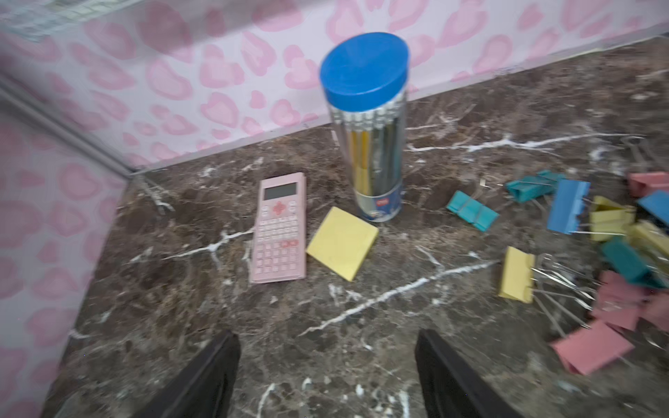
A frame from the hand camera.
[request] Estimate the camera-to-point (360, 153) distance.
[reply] That's 216 millimeters.
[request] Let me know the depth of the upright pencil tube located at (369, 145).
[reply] I'd say 203 millimeters.
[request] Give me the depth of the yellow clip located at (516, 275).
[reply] About 251 millimeters from the camera.
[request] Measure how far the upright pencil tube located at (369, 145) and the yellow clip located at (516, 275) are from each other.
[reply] Straight line: 211 millimeters.
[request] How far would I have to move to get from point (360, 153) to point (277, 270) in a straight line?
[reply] I'd say 194 millimeters.
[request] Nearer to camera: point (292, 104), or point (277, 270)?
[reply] Point (277, 270) sits closer.
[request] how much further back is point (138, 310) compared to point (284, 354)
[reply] Just about 83 millimeters.
